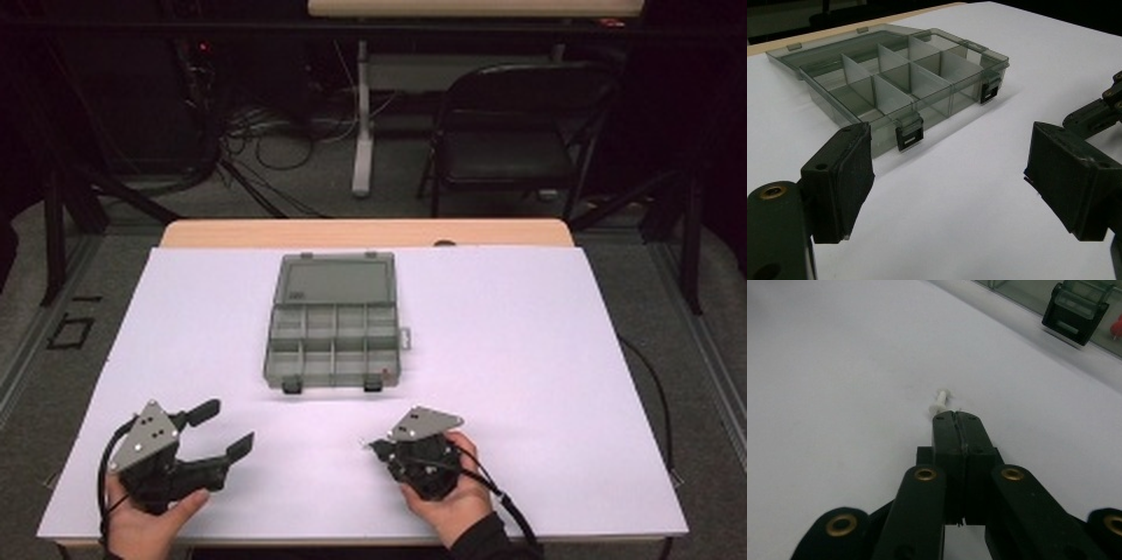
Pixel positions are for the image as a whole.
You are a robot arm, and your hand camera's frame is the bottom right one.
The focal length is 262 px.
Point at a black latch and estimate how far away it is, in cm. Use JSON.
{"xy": [1075, 314], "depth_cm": 13.1}
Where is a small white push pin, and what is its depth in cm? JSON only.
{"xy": [940, 401], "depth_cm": 12.4}
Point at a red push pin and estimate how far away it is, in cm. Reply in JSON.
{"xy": [1120, 326], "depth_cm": 12.5}
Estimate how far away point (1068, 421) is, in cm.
12.0
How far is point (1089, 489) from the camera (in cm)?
10.4
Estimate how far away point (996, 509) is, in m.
0.066
